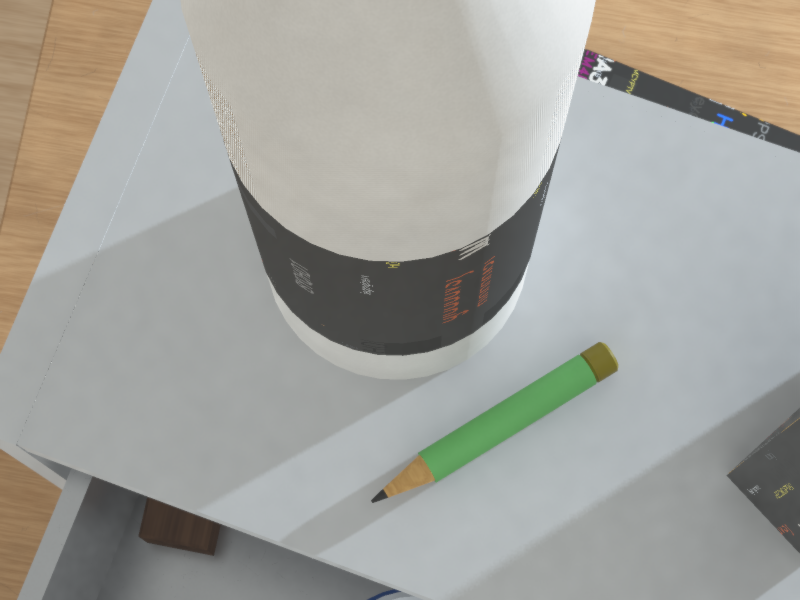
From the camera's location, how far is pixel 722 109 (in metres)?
1.19

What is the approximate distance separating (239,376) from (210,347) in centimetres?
1.4

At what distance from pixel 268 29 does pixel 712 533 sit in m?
0.29

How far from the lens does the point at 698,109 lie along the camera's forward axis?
1194mm

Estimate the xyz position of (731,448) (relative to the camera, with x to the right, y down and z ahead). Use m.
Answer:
(0.109, 0.049, 0.580)

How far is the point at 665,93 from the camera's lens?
1.20m

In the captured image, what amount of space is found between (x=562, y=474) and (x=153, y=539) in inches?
7.30

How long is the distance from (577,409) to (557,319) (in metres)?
0.03

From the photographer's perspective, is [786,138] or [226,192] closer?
[226,192]

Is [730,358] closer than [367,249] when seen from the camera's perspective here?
No

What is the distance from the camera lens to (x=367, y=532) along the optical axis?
0.57 meters

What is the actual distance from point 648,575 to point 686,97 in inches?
26.55

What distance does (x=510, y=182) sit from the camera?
15.91 inches

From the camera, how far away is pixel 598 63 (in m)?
1.20

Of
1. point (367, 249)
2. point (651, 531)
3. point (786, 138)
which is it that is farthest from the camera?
point (786, 138)

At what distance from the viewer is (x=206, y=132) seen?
60.6 cm

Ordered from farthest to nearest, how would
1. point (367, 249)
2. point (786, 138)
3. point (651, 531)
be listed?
point (786, 138)
point (651, 531)
point (367, 249)

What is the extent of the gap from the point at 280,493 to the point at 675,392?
13.4 centimetres

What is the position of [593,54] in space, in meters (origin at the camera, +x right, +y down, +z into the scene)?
(0.131, -0.167, 1.204)

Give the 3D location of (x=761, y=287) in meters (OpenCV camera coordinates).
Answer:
(0.121, -0.004, 0.593)

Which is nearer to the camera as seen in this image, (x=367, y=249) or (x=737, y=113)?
(x=367, y=249)

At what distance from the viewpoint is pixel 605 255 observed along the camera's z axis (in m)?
0.59

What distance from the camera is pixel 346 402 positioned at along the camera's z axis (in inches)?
23.01
